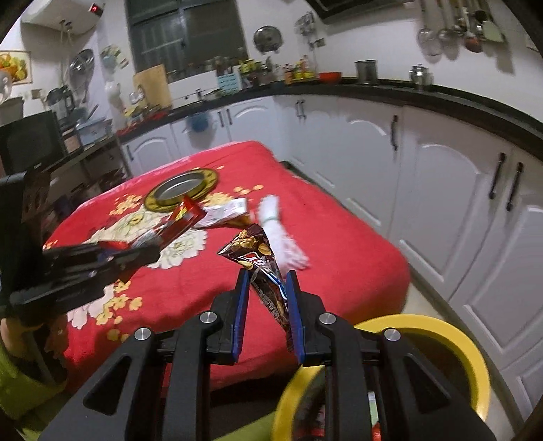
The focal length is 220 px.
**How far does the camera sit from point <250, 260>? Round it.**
~12 cm

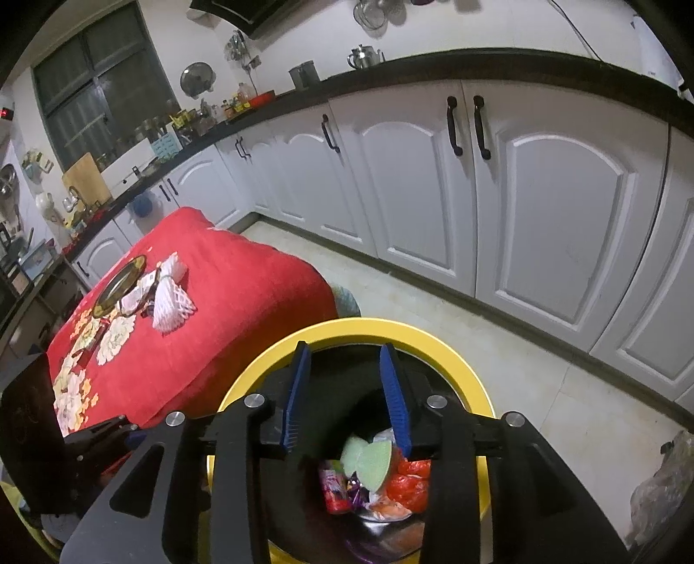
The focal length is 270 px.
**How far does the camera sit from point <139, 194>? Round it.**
~121 cm

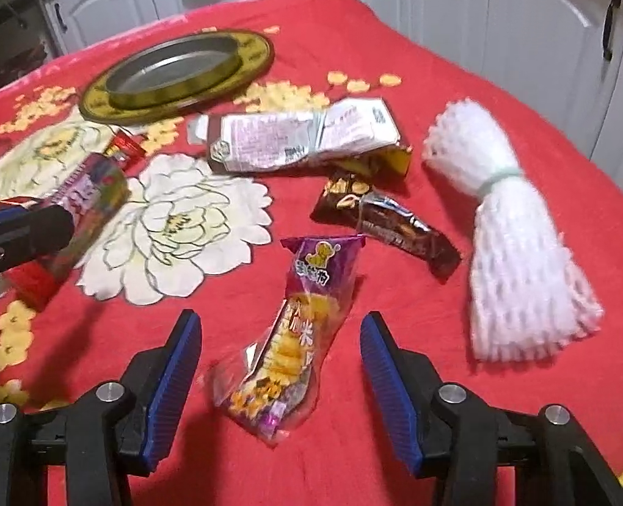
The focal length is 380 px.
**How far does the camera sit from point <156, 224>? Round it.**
~19 cm

